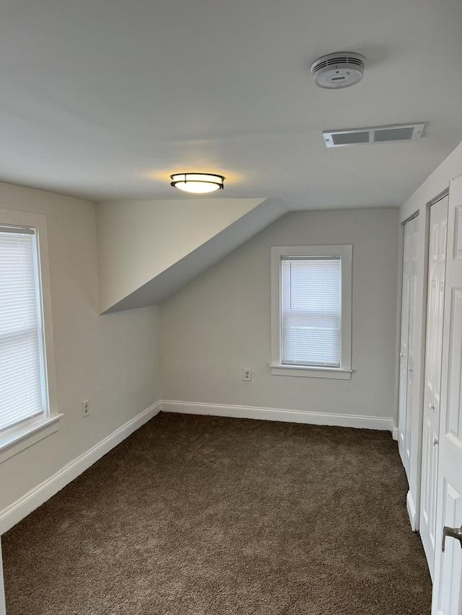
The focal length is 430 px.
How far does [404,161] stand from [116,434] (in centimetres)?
321

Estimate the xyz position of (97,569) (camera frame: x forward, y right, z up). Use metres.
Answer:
(2.32, -0.72, -1.42)

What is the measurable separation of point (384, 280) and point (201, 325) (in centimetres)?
189

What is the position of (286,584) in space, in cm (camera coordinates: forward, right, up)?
(221, 28, -143)

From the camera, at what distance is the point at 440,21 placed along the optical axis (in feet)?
2.73

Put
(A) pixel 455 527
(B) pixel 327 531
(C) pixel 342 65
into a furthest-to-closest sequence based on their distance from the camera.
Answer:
1. (B) pixel 327 531
2. (A) pixel 455 527
3. (C) pixel 342 65

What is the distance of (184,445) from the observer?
3.88 m

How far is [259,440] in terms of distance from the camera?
3.97 m

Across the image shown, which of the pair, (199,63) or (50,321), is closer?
(199,63)

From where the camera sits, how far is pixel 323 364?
429 cm

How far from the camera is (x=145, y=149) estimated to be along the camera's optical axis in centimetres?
180

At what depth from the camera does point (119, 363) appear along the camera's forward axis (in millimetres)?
3938

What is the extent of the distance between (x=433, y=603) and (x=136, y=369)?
3.10 m

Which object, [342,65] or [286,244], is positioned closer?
[342,65]

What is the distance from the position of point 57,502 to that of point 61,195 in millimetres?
2165

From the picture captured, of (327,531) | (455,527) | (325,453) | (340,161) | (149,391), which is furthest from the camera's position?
(149,391)

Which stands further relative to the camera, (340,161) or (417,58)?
(340,161)

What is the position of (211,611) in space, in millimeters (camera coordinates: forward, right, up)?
(2035, -91, -1446)

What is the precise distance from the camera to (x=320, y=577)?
7.39 ft

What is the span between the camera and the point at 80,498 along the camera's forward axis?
3012mm

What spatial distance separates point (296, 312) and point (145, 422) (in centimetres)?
192

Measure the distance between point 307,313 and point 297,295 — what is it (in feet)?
0.70

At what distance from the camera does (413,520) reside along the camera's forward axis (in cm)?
262
